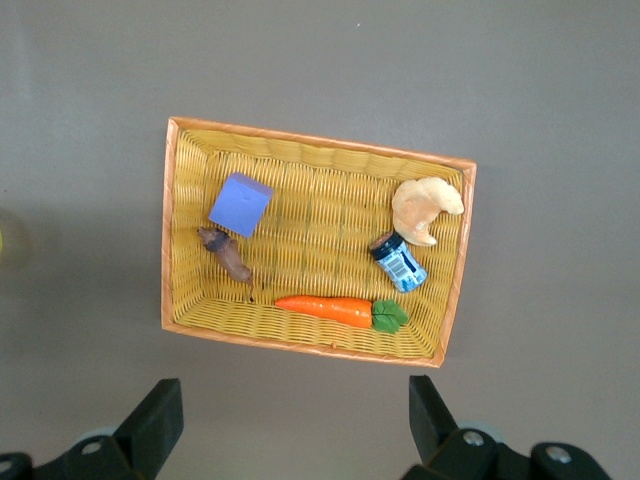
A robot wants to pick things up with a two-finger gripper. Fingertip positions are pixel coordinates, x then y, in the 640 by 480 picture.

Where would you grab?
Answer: [[209, 256], [243, 245]]

